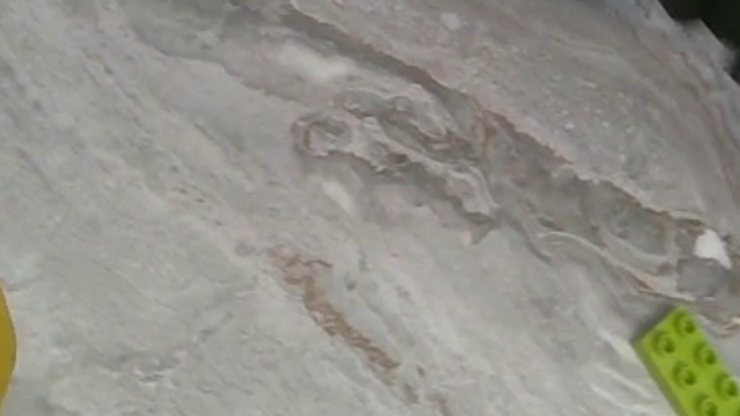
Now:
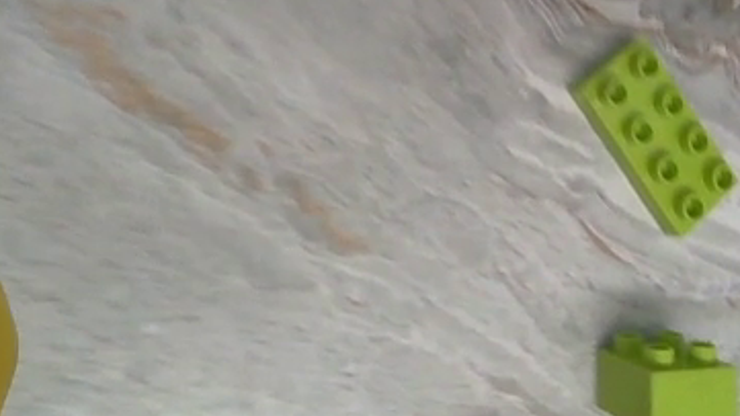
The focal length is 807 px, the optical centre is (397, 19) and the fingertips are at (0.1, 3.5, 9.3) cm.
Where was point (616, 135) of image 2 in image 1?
[668, 380]
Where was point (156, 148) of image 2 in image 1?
[348, 364]
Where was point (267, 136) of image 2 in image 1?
[422, 361]
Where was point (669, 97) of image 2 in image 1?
[706, 352]
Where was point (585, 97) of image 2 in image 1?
[643, 348]
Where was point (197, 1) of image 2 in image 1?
[377, 258]
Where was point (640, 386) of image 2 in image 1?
out of view
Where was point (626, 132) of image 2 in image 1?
[676, 377]
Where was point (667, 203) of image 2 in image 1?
out of view
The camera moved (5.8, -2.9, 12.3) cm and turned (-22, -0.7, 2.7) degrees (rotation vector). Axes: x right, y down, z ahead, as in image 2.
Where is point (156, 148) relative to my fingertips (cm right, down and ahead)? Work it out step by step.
In image 1: (348, 364)
Lens distortion: small
With the camera's turn undone = (348, 364) rotated by (22, 0.7, -2.7) degrees = (370, 37)
Shift in x = 370 − 156 = 214 px
Pixels from centre = 370 − 397 = -27 px
Depth = (focal length × move right − pixels from centre × move ahead) / shift = (807 × 5.8 − (-27) × 12.3) / 214 = (4680.6 − (-332.1)) / 214 = 5012.7 / 214 = 23.4 cm
Right of the camera = (x − centre x) × depth / focal length = (156 − 397) × 23.4 / 807 = -7.0 cm
Down from the camera = (y − centre y) × depth / focal length = (148 − 19) × 23.4 / 807 = 3.7 cm
From the fingertips = (right, down, depth) − fingertips = (-7.0, 3.7, 23.4) − (0.1, 3.5, 9.3) = (-7.1, 0.2, 14.1) cm
Between the fingers? no
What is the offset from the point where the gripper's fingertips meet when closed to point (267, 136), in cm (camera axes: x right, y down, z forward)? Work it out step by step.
In image 1: (422, 361)
Lens distortion: small
With the camera's turn undone = (422, 361) rotated by (22, 0.7, -2.7) degrees = (437, 31)
Shift in x = 437 − 267 = 170 px
Pixels from centre = 437 − 397 = 40 px
Depth = (focal length × move right − pixels from centre × move ahead) / shift = (807 × 5.8 − 40 × 12.3) / 170 = (4680.6 − 492) / 170 = 4188.6 / 170 = 24.6 cm
Right of the camera = (x − centre x) × depth / focal length = (267 − 397) × 24.6 / 807 = -4.0 cm
Down from the camera = (y − centre y) × depth / focal length = (136 − 19) × 24.6 / 807 = 3.6 cm
From the fingertips = (right, down, depth) − fingertips = (-4.0, 3.6, 24.6) − (0.1, 3.5, 9.3) = (-4.1, 0.1, 15.3) cm
Between the fingers? no
